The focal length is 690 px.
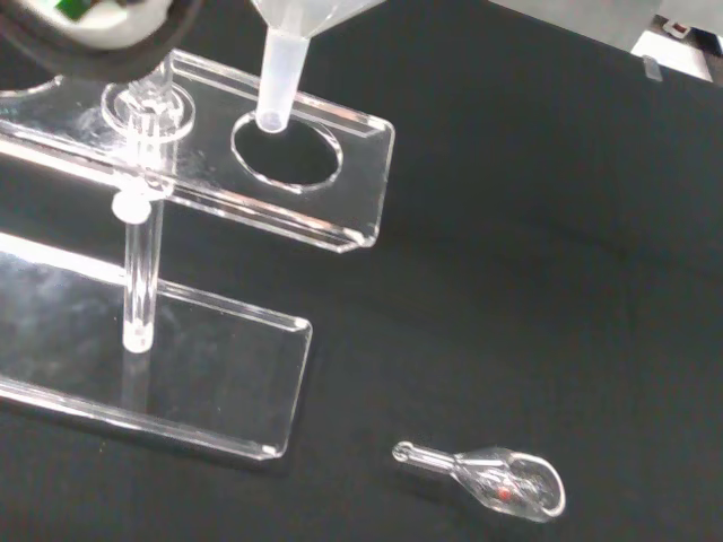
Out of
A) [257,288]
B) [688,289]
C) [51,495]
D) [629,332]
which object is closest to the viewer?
[51,495]

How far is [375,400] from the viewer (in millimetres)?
439

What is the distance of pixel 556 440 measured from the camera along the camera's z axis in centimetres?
46.0

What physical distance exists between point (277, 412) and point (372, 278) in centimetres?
13.0

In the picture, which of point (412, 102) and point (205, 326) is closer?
point (205, 326)

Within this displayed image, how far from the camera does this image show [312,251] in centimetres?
49.7

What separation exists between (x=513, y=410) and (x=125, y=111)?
12.40 inches

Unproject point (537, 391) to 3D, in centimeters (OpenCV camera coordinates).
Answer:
(11.9, 8.3, 48.0)

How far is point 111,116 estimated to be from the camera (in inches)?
10.48

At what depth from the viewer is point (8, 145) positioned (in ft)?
0.835

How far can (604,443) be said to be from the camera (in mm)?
470

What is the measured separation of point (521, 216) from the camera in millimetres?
586

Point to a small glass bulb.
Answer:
[497, 482]

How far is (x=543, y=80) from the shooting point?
28.57 inches

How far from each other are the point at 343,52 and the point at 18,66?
27.8cm

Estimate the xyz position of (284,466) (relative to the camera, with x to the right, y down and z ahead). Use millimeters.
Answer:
(-46, 112, 396)

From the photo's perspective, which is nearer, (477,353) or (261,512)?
(261,512)

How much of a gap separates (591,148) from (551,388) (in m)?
0.293
